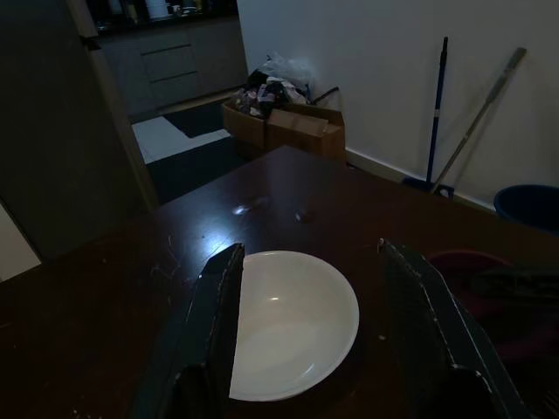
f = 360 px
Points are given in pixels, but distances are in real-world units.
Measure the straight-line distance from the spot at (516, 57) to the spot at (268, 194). approximately 104.9 centimetres
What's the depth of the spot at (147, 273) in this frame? approximately 43.0 centimetres
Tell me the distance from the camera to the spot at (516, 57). approximately 111.9 centimetres
